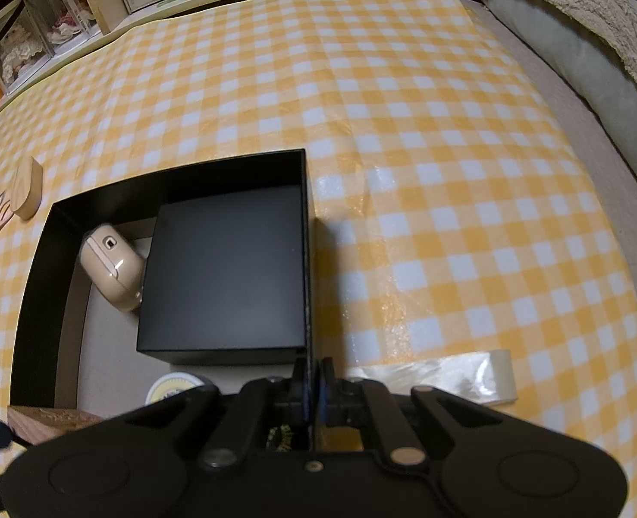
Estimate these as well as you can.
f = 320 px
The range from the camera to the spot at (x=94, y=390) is 16.0 centimetres.
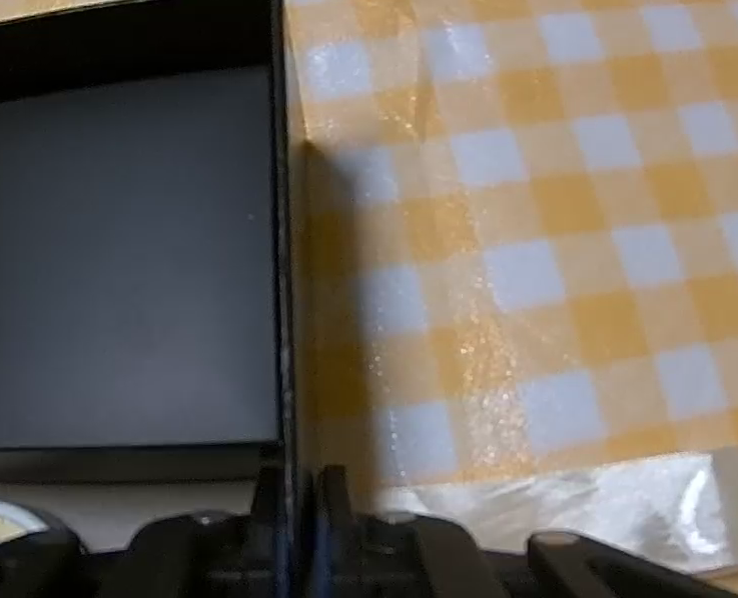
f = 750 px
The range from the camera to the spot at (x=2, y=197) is 15.8 centimetres.
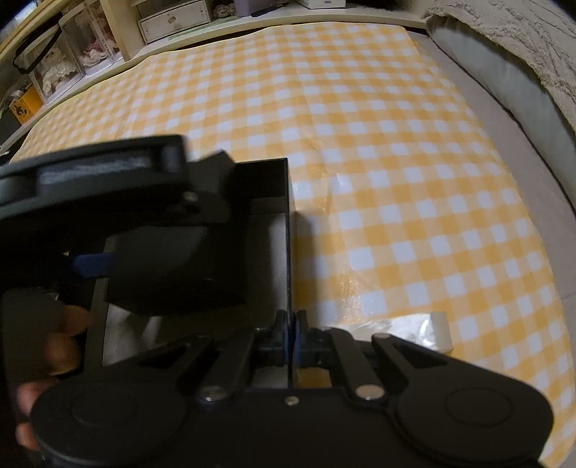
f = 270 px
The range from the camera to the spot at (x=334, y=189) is 25.3 centimetres.
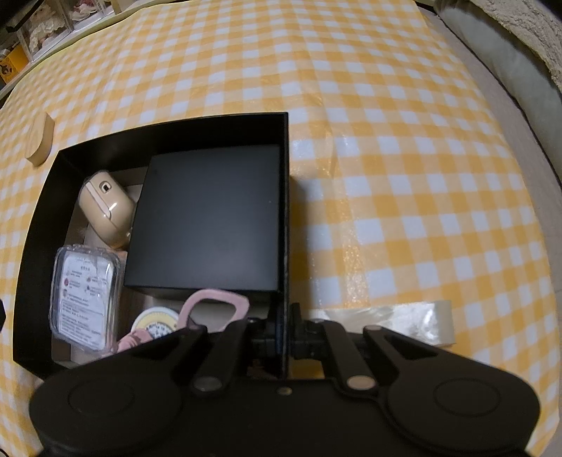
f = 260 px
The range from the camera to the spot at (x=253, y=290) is 12.1 centimetres.
